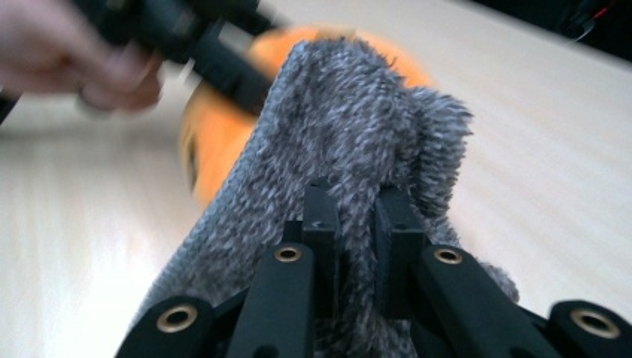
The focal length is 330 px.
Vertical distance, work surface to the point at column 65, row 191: 0 cm
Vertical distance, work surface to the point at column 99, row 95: 7 cm
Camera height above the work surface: 17 cm
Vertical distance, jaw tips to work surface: 9 cm
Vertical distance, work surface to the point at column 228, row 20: 10 cm
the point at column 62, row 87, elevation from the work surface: 7 cm
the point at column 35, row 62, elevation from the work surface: 9 cm
